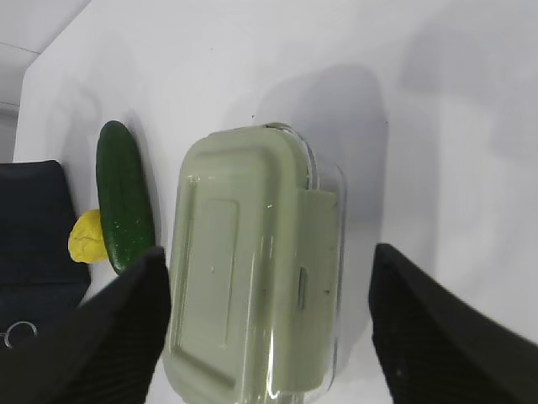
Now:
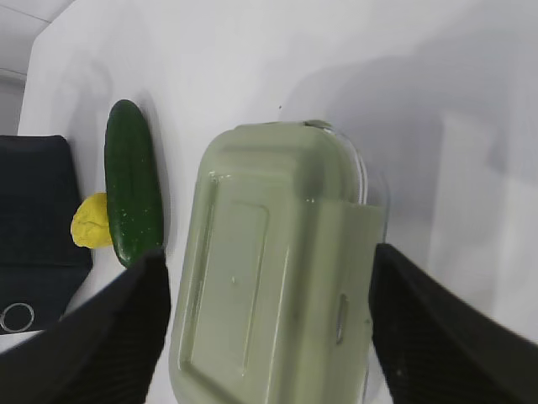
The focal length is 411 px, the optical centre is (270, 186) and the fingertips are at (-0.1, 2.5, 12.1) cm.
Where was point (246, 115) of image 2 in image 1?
[222, 125]
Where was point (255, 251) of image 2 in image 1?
[229, 241]
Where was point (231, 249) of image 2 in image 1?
[209, 242]
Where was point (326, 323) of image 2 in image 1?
[289, 293]
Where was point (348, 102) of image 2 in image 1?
[309, 107]
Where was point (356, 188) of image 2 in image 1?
[308, 177]
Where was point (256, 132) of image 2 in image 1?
[226, 137]
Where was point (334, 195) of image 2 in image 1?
[291, 184]
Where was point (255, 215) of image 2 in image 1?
[228, 209]
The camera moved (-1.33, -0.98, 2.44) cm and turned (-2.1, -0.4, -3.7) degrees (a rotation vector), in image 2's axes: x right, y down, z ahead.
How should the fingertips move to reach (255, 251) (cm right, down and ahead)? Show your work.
Match in image 1: (229, 241)
Lens distortion: small
Corrected for the turn = (229, 241) rotated by (2.1, 0.4, 3.7) degrees = (229, 223)
Shift in y = 223 - 251 = -28 px
Pixels from centre = 223 - 186 = 37 px
Depth = (focal length × move down - pixels from centre × move ahead) / shift = (411 × (-0.98) - 37 × 2.44) / (-28) = (-402.78 - 90.28) / (-28) = -493.06 / (-28) = 17.6 cm
Right of the camera = (x - centre x) × depth / focal length = (255 - 270) × 17.6 / 411 = -0.6 cm
Down from the camera = (y - centre y) × depth / focal length = (251 - 186) × 17.6 / 411 = 2.8 cm
Offset = (right, down, depth) - fingertips = (-0.6, 2.8, 17.6) - (-0.1, 2.5, 12.1) = (-0.5, 0.3, 5.5) cm
Between the fingers? no
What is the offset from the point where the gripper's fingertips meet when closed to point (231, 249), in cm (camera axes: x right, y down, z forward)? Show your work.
Match in image 1: (209, 242)
Lens distortion: small
Corrected for the turn = (209, 242) rotated by (2.1, 0.4, 3.7) degrees = (209, 223)
Shift in y = 223 - 249 = -26 px
Pixels from centre = 223 - 186 = 37 px
Depth = (focal length × move down - pixels from centre × move ahead) / shift = (411 × (-0.98) - 37 × 2.44) / (-26) = (-402.78 - 90.28) / (-26) = -493.06 / (-26) = 19.0 cm
Right of the camera = (x - centre x) × depth / focal length = (231 - 270) × 19.0 / 411 = -1.8 cm
Down from the camera = (y - centre y) × depth / focal length = (249 - 186) × 19.0 / 411 = 2.9 cm
Offset = (right, down, depth) - fingertips = (-1.8, 2.9, 19.0) - (-0.1, 2.5, 12.1) = (-1.7, 0.4, 6.9) cm
Between the fingers? no
